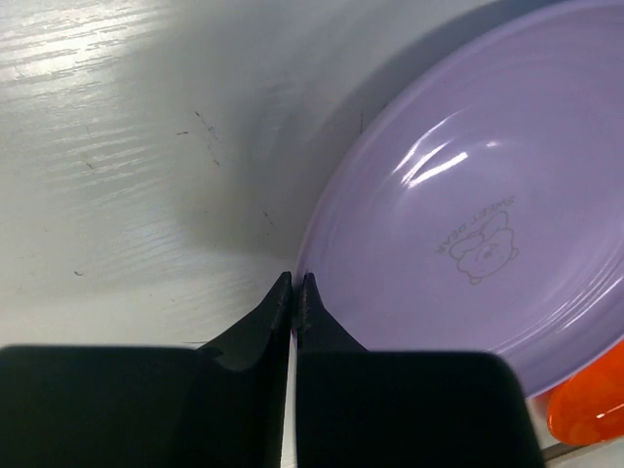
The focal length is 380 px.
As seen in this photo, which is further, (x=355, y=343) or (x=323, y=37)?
(x=323, y=37)

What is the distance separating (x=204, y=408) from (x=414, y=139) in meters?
0.13

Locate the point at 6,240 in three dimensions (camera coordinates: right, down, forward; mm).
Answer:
(-105, 1, 130)

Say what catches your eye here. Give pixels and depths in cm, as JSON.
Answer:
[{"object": "lavender plate", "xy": [468, 223], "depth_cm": 17.5}]

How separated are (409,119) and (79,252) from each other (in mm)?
129

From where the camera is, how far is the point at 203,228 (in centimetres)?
14.4

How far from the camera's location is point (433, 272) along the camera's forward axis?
0.609 feet

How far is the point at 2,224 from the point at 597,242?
0.875 feet

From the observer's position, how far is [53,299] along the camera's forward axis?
14.5 cm

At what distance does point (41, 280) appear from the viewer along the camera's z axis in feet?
0.46

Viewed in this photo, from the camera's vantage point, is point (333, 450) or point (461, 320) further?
point (461, 320)

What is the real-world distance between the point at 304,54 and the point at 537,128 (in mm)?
102

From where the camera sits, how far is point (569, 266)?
0.685ft

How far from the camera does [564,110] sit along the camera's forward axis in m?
0.15

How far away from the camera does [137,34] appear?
4.28 inches

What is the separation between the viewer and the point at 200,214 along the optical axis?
141 mm

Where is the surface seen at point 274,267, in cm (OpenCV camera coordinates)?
(-1.6, 1.3, 16.1)

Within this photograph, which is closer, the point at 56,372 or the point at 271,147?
the point at 56,372
